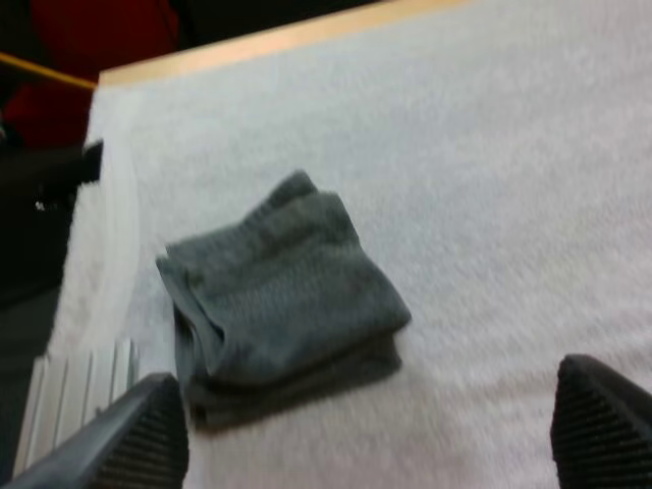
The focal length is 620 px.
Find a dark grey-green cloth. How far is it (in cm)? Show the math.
Position in the image: (288, 318)
Edges: (177, 368), (368, 258)
Apparent size = sqrt((368 - 177)^2 + (368 - 258)^2) = 220 px
True size: about 14.9 cm
Distance = focal length * true size / apparent size = 620 * 14.9 / 220 = 42.0 cm
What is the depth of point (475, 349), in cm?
43.5
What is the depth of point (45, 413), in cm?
44.1
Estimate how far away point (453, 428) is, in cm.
40.0
